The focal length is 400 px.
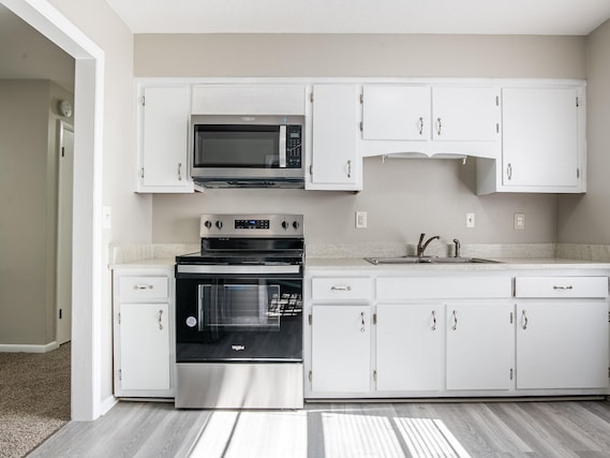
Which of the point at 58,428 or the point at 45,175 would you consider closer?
the point at 58,428

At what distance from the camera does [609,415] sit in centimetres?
230

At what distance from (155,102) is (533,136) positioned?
2608mm

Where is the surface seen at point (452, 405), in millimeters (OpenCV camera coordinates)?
(899, 1074, 2425)

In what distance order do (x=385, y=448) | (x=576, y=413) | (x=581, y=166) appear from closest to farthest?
(x=385, y=448)
(x=576, y=413)
(x=581, y=166)

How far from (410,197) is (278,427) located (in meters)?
1.82

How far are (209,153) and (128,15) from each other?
40.6 inches

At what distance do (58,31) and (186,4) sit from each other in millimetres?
814

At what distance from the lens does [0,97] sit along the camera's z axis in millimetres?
3622

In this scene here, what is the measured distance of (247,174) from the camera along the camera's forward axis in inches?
104

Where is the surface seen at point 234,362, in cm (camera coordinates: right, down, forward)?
(-42, 79, 239)

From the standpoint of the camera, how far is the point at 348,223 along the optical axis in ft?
9.96

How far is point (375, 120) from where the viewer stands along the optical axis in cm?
273

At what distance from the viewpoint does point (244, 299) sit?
2391 mm

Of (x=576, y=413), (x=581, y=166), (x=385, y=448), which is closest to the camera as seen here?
(x=385, y=448)

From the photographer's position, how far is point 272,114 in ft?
8.99

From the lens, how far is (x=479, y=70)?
2.77 meters

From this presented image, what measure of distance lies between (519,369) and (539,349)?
0.18m

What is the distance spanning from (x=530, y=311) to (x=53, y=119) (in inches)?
163

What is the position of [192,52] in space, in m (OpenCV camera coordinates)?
(-0.79, -1.24, 2.82)

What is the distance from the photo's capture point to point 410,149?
107 inches

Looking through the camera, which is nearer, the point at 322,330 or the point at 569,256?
the point at 322,330

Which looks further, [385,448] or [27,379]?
[27,379]
